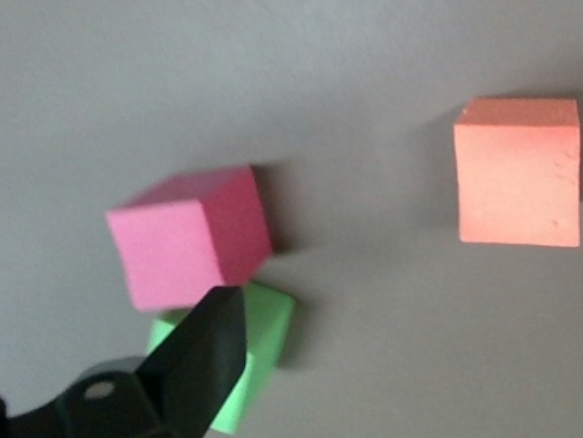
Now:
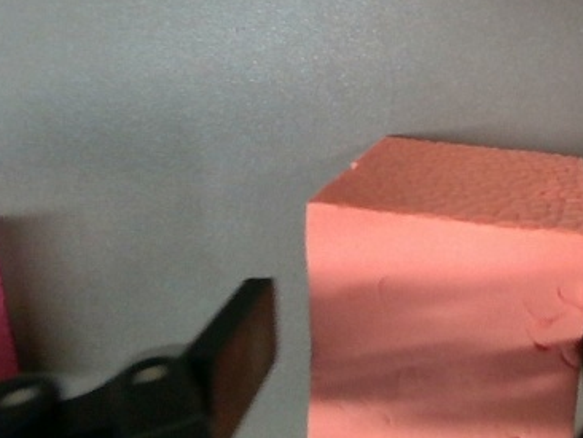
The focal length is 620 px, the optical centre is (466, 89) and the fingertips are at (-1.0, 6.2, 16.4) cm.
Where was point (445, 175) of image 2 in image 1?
[509, 111]
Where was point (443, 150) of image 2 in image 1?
[505, 101]
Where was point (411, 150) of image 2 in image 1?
[490, 102]
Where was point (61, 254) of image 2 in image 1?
[294, 183]
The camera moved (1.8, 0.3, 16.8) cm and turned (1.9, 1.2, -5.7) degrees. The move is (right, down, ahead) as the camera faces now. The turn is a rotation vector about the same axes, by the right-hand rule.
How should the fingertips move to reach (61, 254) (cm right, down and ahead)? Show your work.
In image 1: (294, 183)
Lens distortion: small
Without the rotation = (294, 183) rotated by (-1.9, -1.2, 5.7) degrees = (269, 186)
Parallax in x = 269 - 61 = 208 px
Pixels from centre = 269 - 466 = -197 px
Depth = (focal length * move right - pixels from centre * move ahead) / parallax = (620 * 1.8 - (-197) * 16.8) / 208 = (1116 - (-3309.6)) / 208 = 4425.6 / 208 = 21.3 cm
Right of the camera ~ -14.1 cm
Down from the camera ~ 5.7 cm
From the fingertips = (right, down, depth) - fingertips = (-14.1, 5.7, 21.3) - (-1.0, 6.2, 16.4) = (-13.1, -0.5, 4.9) cm
Between the fingers? no
